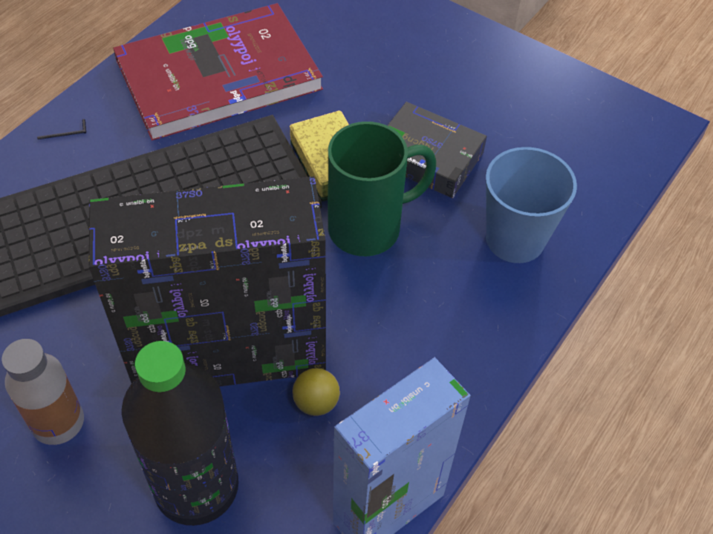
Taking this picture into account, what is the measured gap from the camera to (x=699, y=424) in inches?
59.38

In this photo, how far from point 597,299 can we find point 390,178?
36.89 inches

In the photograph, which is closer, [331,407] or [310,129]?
[331,407]

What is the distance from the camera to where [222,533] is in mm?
733

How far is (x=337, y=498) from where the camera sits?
68.7 centimetres

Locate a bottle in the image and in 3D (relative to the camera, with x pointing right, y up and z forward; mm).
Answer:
(180, 435), at (-117, -112, 617)

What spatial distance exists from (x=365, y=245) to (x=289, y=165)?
125 millimetres

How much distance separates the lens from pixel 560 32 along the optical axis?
2057mm

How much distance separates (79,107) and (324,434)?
46.7 cm

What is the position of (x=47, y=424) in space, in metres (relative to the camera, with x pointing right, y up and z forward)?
(-0.248, -0.126, 0.742)

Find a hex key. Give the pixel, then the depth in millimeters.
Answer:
(65,133), 972 millimeters

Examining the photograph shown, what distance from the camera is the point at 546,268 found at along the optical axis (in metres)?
0.891

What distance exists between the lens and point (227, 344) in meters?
0.752

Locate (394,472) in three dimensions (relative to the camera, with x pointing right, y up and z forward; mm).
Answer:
(26, -137, 621)

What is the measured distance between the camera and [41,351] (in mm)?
698

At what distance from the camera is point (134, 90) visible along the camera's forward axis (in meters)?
0.989

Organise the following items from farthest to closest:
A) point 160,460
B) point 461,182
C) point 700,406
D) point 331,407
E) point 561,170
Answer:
point 700,406, point 461,182, point 561,170, point 331,407, point 160,460

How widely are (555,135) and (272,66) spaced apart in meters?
0.316

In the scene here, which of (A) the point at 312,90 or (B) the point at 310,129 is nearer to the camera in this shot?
(B) the point at 310,129
